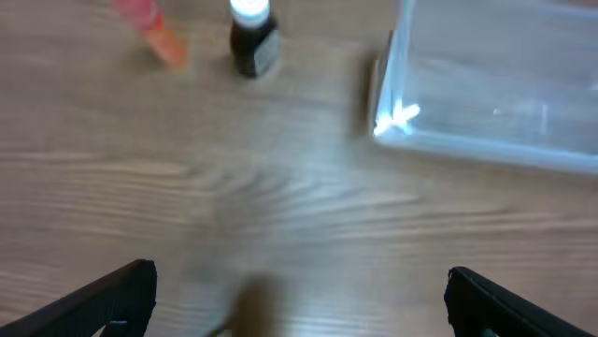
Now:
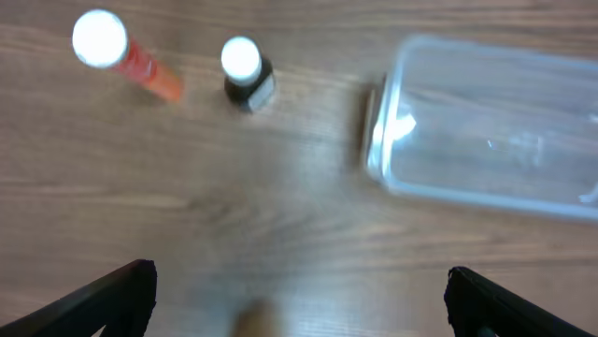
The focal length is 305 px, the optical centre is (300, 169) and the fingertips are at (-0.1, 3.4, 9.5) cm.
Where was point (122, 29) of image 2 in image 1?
out of view
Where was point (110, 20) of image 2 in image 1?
out of view
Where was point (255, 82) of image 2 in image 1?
[262, 28]
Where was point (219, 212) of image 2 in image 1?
[219, 180]
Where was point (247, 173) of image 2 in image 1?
[249, 139]
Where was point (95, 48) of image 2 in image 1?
out of view
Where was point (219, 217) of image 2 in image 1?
[219, 185]
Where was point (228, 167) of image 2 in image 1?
[230, 132]
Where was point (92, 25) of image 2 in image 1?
out of view
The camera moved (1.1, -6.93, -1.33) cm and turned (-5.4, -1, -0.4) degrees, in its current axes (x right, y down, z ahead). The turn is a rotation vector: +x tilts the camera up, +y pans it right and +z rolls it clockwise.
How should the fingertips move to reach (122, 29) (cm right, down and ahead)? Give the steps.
In image 1: out of view, so can't triangulate
Estimated depth ≈ 20.4 cm
Right of the camera ≈ -12.1 cm
Down from the camera ≈ -9.5 cm
Offset = (right, down, depth) - fingertips = (-12.1, -9.5, 20.4) - (-0.1, 3.4, 9.5) = (-12.0, -12.9, 10.9) cm
Would the fingertips close on that exact spot? no
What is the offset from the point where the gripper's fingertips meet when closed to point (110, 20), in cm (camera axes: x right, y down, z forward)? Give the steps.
In image 1: out of view, so can't triangulate
Estimated depth ≈ 20.2 cm
Right of the camera ≈ -12.8 cm
Down from the camera ≈ -10.0 cm
Offset = (right, down, depth) - fingertips = (-12.8, -10.0, 20.2) - (-0.1, 3.4, 9.5) = (-12.7, -13.4, 10.7) cm
Would the fingertips close on that exact spot? no
